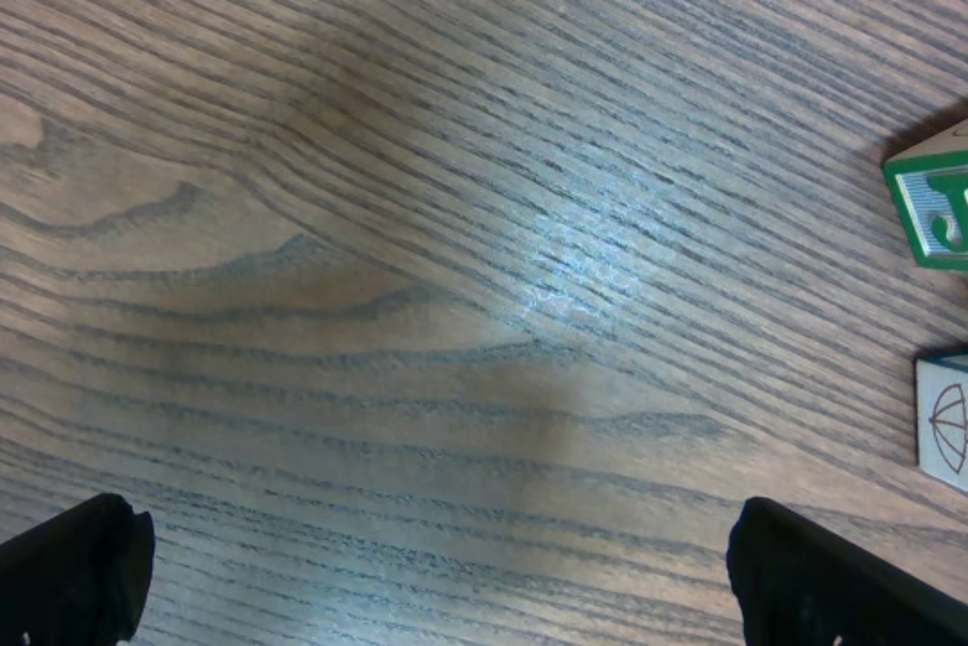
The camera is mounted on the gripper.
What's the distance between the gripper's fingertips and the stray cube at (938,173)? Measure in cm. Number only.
13.6
